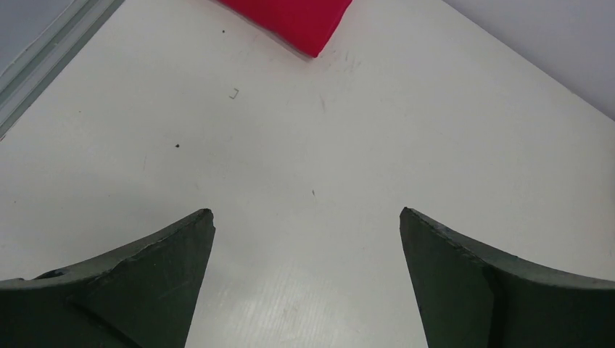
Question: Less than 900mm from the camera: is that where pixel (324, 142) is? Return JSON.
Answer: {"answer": true}

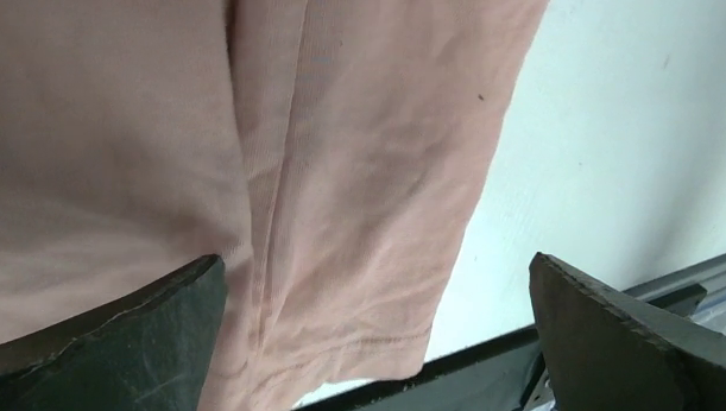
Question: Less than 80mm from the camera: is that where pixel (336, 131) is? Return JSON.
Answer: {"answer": false}

